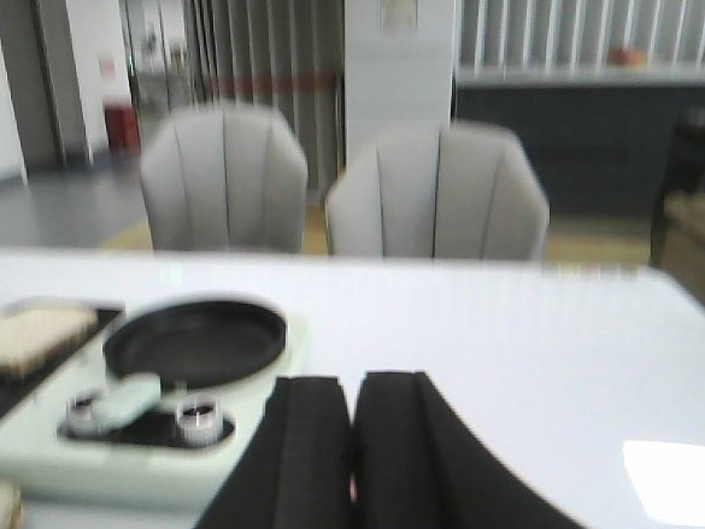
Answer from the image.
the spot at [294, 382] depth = 11 cm
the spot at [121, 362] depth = 52 cm
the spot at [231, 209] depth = 184 cm
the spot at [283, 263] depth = 94 cm
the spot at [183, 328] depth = 60 cm
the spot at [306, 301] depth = 80 cm
